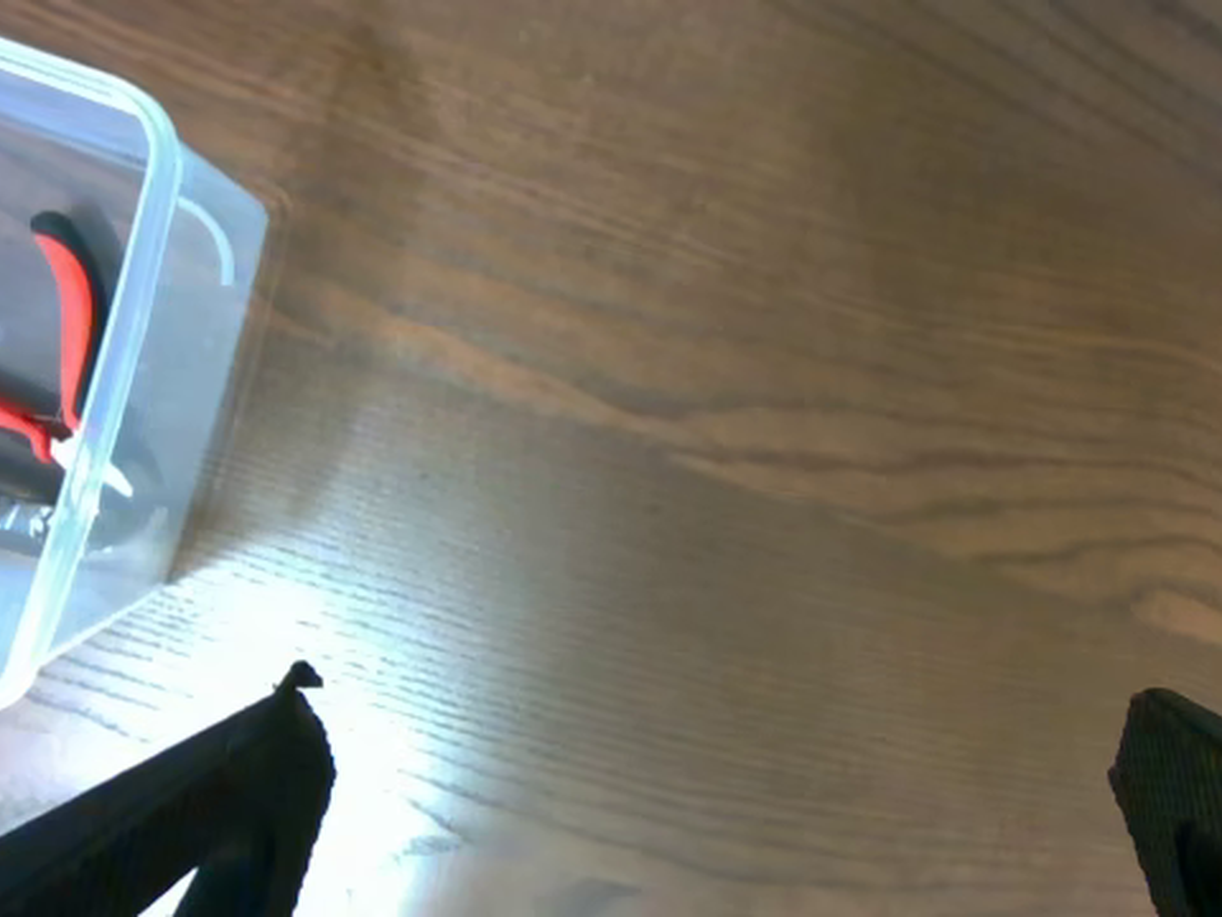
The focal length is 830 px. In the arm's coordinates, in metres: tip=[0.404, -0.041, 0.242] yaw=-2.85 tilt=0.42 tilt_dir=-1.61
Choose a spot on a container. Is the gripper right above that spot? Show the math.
Container: at (42, 138)
Spot straight below the gripper: (630, 520)
Error right in the image ~ -0.221 m
Error up in the image ~ 0.145 m
Image right, in the arm's axes = (cos(yaw), sin(yaw)) = (cos(-2.85), sin(-2.85)) = (-0.958, -0.287)
Image up, in the arm's axes = (-sin(yaw), cos(yaw)) = (0.287, -0.958)
Move = error right * image right + error up * image up = -0.221 * (-0.958, -0.287) + 0.145 * (0.287, -0.958) = (0.253, -0.075) m
Goal = tip + move = (0.404, -0.041) + (0.253, -0.075) = (0.657, -0.116) m
Distance to move = sqrt(0.253**2 + (-0.075)**2) = 0.264 m
Lined up (within 0.02 m)? 0.264 >= 0.02, so no
